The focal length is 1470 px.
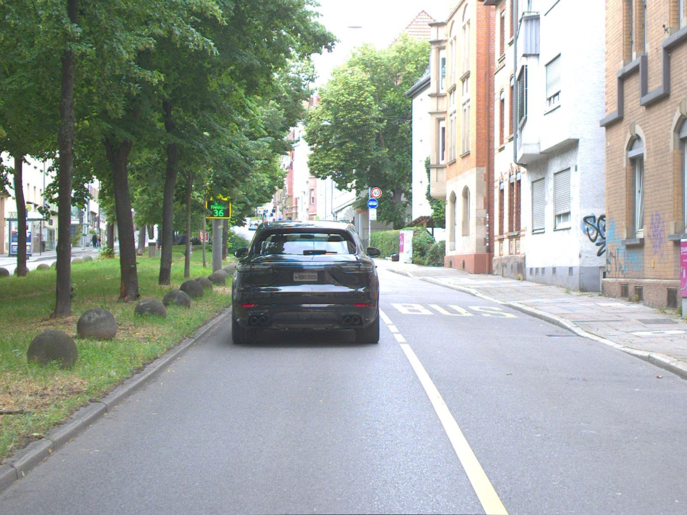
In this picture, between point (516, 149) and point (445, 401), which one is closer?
point (445, 401)

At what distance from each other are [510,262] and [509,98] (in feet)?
24.9

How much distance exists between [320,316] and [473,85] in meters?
43.9

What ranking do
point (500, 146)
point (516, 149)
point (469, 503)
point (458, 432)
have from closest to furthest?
point (469, 503), point (458, 432), point (516, 149), point (500, 146)

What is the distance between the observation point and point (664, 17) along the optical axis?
29.0 meters

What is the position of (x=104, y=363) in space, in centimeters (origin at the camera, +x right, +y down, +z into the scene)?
(-234, 103, 1444)

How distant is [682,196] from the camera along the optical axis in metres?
27.3

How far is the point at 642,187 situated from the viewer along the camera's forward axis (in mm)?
31278

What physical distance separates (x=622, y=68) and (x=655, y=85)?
4.05 m

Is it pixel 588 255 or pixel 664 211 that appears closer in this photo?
pixel 664 211

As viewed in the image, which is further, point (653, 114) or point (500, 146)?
point (500, 146)

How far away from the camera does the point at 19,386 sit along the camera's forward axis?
12659mm

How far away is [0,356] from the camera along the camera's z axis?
580 inches

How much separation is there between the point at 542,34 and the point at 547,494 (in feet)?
109

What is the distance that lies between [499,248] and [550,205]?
44.3 ft

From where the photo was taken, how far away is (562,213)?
40.8 metres

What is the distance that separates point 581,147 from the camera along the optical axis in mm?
38055

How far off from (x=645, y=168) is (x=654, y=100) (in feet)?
6.70

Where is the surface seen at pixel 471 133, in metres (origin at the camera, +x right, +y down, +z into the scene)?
(5.35, -5.18, 61.55)

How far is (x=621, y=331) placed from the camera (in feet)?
77.3

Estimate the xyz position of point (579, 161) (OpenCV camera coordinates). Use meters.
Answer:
(6.15, -2.50, 38.33)

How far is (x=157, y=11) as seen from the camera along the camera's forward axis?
23557mm

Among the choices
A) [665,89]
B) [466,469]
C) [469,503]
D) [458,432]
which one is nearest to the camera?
[469,503]
